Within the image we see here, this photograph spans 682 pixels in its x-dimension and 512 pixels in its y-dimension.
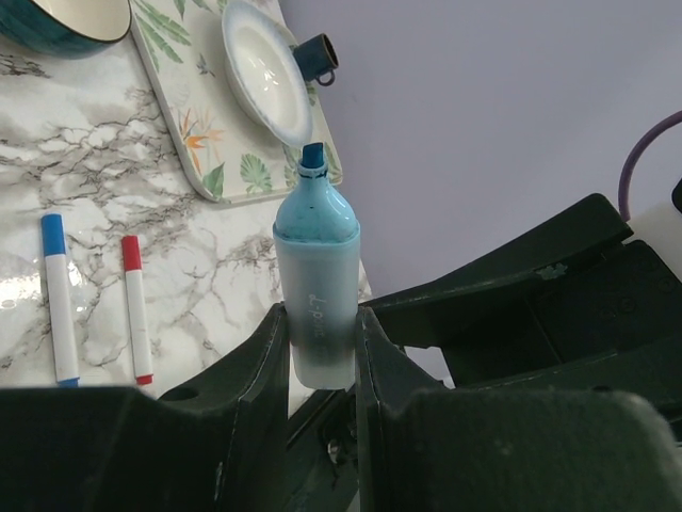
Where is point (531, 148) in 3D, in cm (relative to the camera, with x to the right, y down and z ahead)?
(34.1, -20.4, 75.5)

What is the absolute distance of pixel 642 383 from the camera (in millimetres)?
133

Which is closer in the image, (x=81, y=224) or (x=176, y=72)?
(x=81, y=224)

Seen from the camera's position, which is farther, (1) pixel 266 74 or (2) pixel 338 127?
(2) pixel 338 127

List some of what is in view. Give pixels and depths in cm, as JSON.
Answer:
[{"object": "pale blue marker pen", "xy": [315, 267], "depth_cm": 11.3}, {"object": "blue-ended pen", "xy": [59, 298], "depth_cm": 28.1}, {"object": "red-ended pen", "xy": [135, 309], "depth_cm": 34.0}]

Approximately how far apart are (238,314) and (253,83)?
33.9 centimetres

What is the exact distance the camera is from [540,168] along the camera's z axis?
0.753m

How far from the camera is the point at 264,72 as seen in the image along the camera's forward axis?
0.627 metres

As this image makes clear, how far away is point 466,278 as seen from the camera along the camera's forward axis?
164 millimetres

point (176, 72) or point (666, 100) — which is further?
point (666, 100)

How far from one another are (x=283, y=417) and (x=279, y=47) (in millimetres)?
647

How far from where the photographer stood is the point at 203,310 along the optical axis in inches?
16.23

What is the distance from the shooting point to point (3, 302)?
0.259m

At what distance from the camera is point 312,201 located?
0.102m

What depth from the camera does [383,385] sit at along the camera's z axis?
7.7 cm

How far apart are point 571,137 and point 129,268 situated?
2.400ft

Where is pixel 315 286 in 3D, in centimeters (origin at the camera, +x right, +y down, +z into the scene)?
(-0.8, 0.7, 11.8)

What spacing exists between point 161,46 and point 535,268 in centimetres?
46.6
